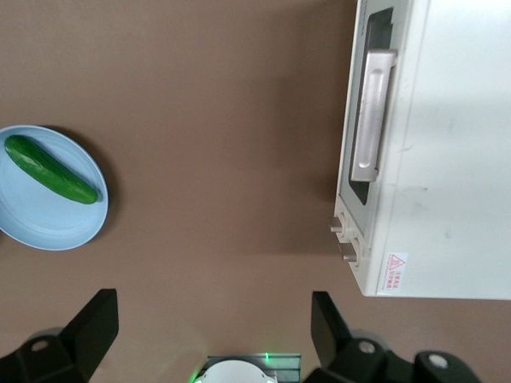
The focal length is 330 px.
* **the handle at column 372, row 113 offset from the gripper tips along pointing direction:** 18.7 cm
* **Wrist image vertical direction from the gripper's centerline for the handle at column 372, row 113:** Up
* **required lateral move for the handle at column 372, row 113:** Right
